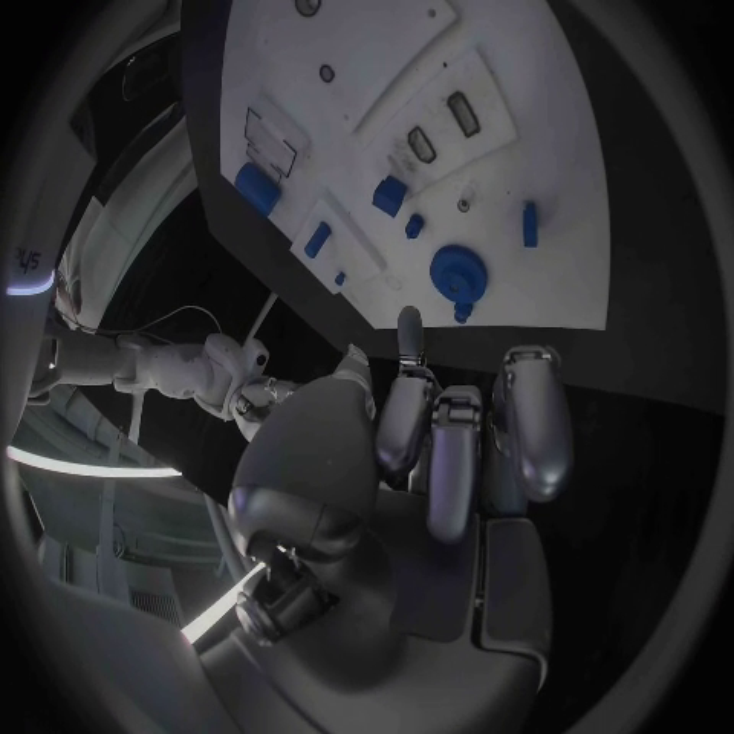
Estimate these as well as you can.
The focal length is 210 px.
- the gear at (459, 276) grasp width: 5.9 centimetres.
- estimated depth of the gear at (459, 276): 18.7 centimetres.
